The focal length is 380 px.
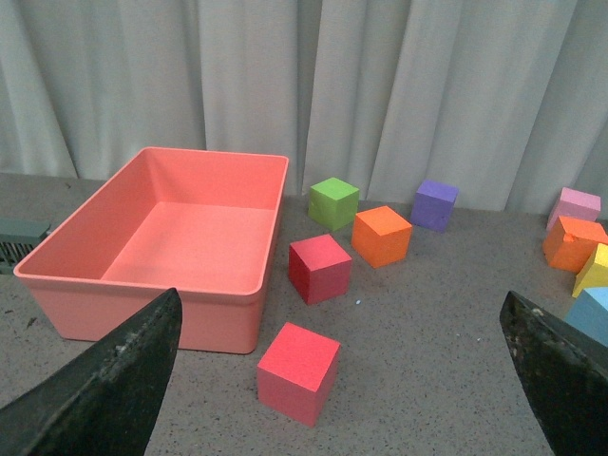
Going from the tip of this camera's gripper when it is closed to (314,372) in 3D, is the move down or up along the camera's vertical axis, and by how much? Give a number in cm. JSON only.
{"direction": "down", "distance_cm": 10.7}

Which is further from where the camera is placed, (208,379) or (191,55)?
(191,55)

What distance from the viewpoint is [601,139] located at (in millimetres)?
658

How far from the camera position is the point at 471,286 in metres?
0.543

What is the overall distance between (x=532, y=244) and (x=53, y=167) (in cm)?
91.6

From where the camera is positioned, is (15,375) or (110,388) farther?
(15,375)

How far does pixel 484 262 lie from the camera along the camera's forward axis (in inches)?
23.44

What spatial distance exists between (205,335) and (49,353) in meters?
0.176

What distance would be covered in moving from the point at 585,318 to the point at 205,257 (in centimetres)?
46.5

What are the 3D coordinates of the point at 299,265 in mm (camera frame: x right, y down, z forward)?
(-5, 41, 485)

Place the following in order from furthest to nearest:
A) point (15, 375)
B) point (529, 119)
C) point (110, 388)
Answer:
point (529, 119) → point (15, 375) → point (110, 388)

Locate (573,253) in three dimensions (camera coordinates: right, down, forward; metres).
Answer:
(0.407, 0.029, 0.566)

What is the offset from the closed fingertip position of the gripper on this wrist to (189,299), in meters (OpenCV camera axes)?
(-0.120, 0.045, 0.263)

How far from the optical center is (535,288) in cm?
54.6

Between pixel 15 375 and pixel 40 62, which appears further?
pixel 40 62

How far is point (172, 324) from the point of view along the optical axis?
0.093 metres

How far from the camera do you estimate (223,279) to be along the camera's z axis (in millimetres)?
522

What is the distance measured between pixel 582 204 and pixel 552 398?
2.258ft

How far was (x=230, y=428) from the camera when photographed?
1.160 ft

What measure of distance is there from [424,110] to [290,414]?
1.703ft

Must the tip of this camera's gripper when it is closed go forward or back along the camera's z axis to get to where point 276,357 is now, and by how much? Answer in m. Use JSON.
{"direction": "forward", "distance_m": 0.250}

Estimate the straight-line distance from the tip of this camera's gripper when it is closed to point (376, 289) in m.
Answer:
0.439

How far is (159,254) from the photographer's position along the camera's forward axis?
0.563m

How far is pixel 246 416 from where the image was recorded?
365 mm

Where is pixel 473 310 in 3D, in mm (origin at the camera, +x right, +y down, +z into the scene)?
(226, 101, 501)

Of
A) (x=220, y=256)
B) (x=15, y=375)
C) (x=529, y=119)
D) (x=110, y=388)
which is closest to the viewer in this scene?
(x=110, y=388)

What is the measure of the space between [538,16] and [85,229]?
27.63 inches
